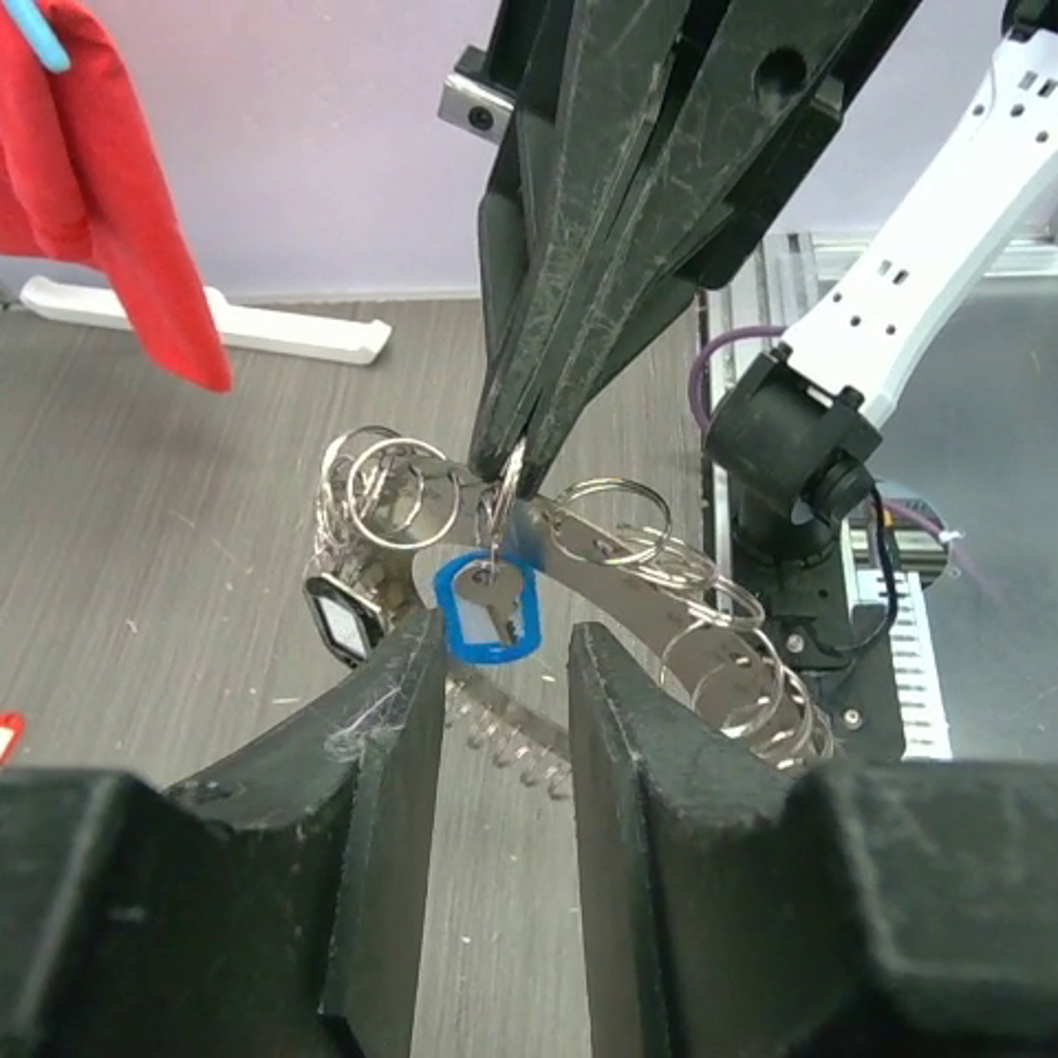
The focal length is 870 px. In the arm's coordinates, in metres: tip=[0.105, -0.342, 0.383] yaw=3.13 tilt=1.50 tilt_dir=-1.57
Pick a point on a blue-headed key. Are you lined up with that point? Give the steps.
Blue-headed key: pixel (488, 600)
Spot straight below the gripper: (607, 972)
Error right in the image ≈ -0.005 m
Error up in the image ≈ 0.013 m
Image right, in the arm's axes = (cos(yaw), sin(yaw)) = (cos(3.13), sin(3.13)) = (-1.000, 0.012)
Image up, in the arm's axes = (-sin(yaw), cos(yaw)) = (-0.012, -1.000)
Move = error right × image right + error up × image up = -0.005 × (-1.000, 0.012) + 0.013 × (-0.012, -1.000) = (0.005, -0.013) m
Goal = tip + move = (0.105, -0.342) + (0.005, -0.013) = (0.110, -0.355) m
Distance to move = √(0.005² + (-0.013)²) = 0.014 m
Lined up (within 0.02 m)? 0.014 < 0.02, so yes
